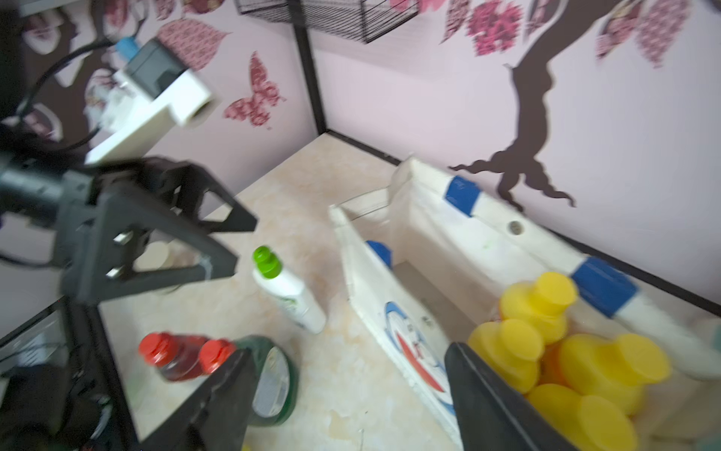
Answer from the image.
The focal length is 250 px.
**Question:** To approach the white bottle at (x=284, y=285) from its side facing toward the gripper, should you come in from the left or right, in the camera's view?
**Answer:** right

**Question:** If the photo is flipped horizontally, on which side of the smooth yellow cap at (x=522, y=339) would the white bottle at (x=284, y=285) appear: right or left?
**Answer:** right

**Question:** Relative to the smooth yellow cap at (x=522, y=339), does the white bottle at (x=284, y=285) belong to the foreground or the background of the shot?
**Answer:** the background

